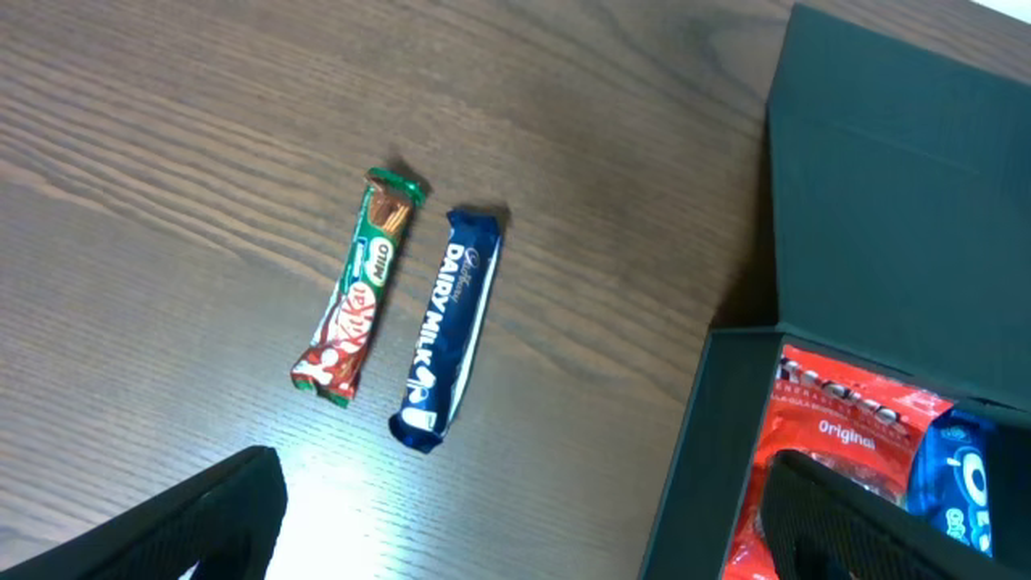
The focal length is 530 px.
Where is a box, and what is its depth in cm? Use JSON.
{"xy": [899, 128], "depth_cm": 36.3}
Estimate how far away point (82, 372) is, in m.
0.311
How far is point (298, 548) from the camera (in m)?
0.314
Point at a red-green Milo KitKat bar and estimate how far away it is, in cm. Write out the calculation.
Pixel: (324, 372)
Endpoints: (319, 391), (401, 178)
Apparent size = sqrt((401 - 319)^2 + (391 - 178)^2) = 228 px
Actual size ≈ 13.5 cm
Depth = focal length * actual size / apparent size = 530 * 13.5 / 228 = 31.4 cm
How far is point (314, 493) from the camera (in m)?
0.317
